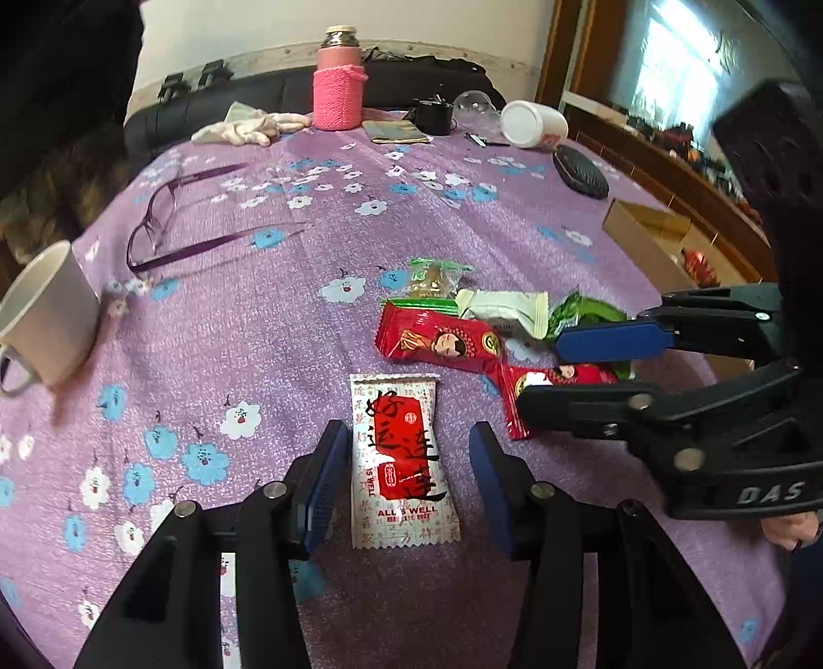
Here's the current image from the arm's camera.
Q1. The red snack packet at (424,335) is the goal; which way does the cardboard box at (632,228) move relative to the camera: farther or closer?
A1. closer

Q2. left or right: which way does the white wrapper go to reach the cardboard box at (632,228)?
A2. right

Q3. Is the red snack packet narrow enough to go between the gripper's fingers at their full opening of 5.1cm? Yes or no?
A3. Yes.

